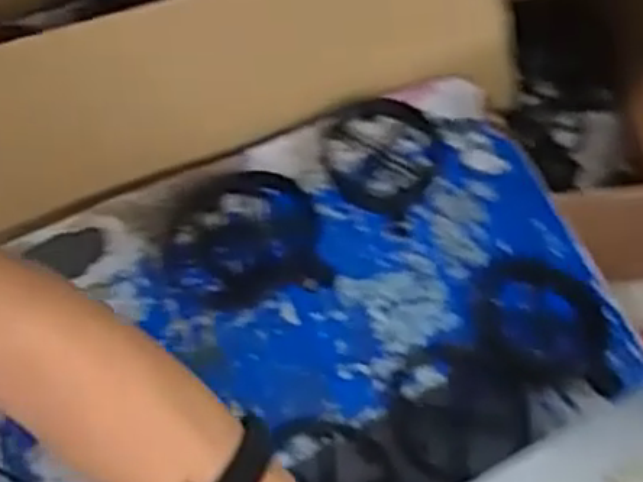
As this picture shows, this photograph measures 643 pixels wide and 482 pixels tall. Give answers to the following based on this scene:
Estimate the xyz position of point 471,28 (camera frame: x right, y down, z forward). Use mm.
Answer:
(136, -195, 896)

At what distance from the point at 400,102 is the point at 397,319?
205 mm

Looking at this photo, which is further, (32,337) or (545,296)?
(545,296)

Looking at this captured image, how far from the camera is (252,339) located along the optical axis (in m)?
0.76

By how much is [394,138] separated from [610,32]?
0.95 meters

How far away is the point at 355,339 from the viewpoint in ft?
2.53

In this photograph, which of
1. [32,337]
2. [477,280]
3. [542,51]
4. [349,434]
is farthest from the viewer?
[542,51]

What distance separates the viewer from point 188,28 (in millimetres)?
838

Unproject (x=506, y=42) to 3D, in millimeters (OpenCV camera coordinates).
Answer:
(171, -185, 916)

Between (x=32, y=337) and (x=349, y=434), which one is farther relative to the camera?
(x=349, y=434)

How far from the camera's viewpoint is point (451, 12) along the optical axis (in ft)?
2.90

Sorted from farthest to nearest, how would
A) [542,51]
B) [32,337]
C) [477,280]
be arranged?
[542,51]
[477,280]
[32,337]

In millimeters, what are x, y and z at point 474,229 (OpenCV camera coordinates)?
(128, -10, 822)

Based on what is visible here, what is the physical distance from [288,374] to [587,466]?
9.92 inches

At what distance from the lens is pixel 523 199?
0.83 m

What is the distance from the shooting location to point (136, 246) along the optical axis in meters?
0.78

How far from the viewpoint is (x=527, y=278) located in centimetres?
78.5

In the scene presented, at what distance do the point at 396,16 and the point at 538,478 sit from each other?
1.512ft

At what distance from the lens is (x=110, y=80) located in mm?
836

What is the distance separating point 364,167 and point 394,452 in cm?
24.9

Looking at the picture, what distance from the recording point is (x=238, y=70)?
865 millimetres

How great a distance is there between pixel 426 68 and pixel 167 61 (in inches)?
9.46
